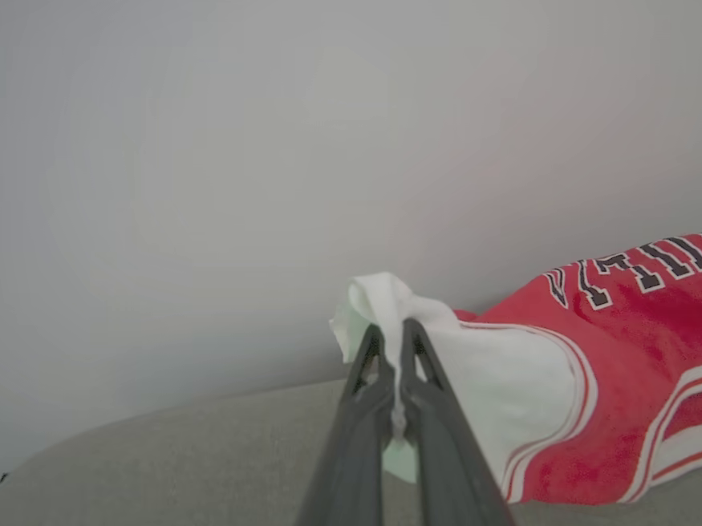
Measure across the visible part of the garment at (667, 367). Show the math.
Physical span ≈ 14.5 cm
Endpoints: (650, 243), (683, 473)
Span in the image = √((683 - 650)² + (473 - 243)²) = 232 px
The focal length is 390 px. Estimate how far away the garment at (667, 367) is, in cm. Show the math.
Depth = focal length × physical span / span in the image = 390 × 14.5 / 232 = 24.4 cm
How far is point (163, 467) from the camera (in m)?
0.26
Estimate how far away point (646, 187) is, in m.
0.30
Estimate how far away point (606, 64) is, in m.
0.28
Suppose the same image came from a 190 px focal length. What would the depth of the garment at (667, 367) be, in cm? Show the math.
Depth = focal length × physical span / span in the image = 190 × 14.5 / 232 = 11.9 cm
